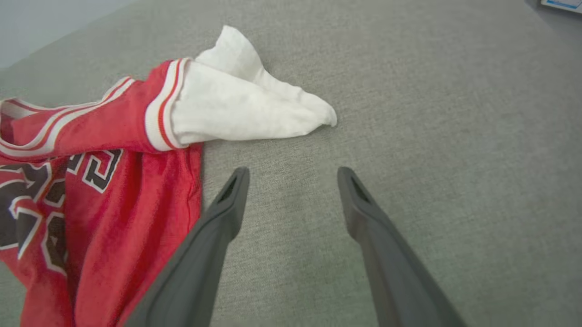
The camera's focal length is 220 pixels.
[INFO] the garment seen at (91, 190) camera distance: 16.7 cm
[INFO] point (344, 105) camera distance: 16.8 cm
[INFO] point (286, 168) camera distance: 15.8 cm
[INFO] point (82, 284) camera distance: 13.5 cm
